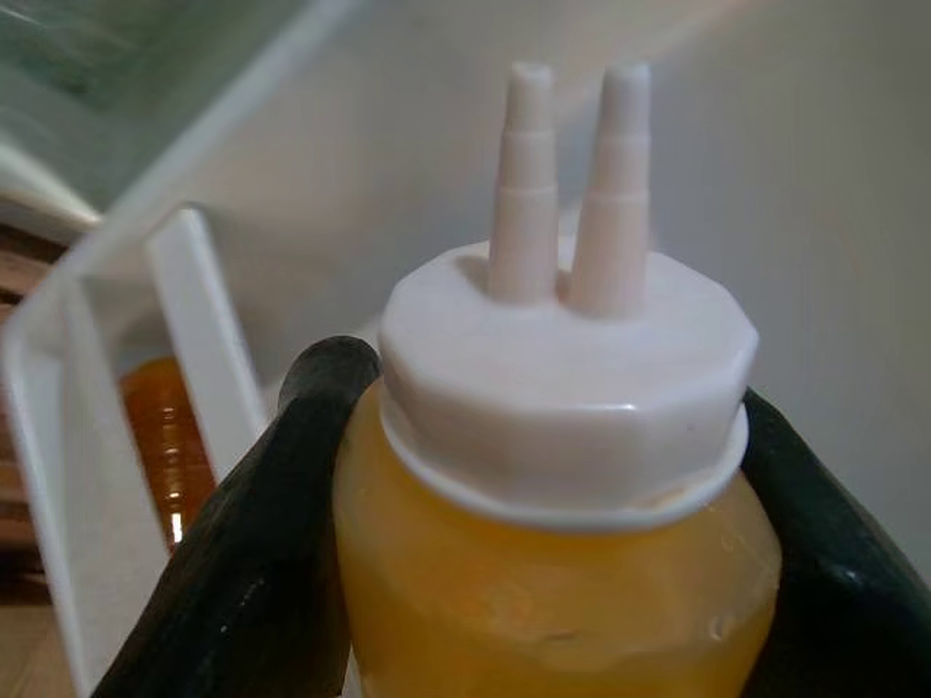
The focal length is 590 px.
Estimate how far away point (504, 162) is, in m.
0.06
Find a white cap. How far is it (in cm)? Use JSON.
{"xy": [568, 374], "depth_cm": 5.4}
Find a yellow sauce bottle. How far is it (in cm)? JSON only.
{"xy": [518, 464], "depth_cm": 5.4}
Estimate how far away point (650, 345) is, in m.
0.06
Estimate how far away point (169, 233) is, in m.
0.17
